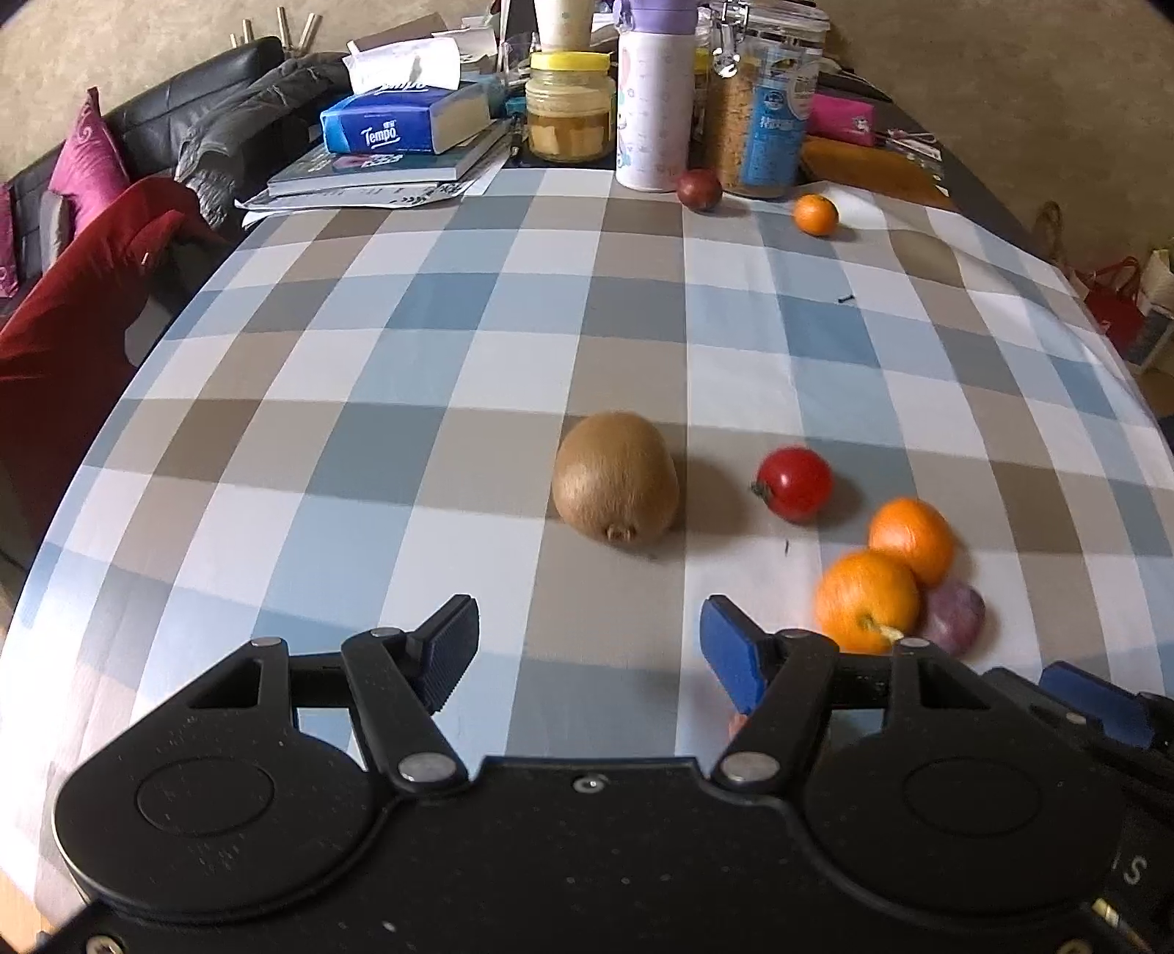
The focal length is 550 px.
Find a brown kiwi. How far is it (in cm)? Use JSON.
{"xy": [613, 488], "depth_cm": 20.5}
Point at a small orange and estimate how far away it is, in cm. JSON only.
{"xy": [817, 216], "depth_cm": 38.0}
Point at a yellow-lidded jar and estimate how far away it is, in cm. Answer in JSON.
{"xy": [569, 87], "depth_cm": 40.6}
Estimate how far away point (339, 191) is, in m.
0.452
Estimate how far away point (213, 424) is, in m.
0.282
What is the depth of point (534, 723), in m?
0.193
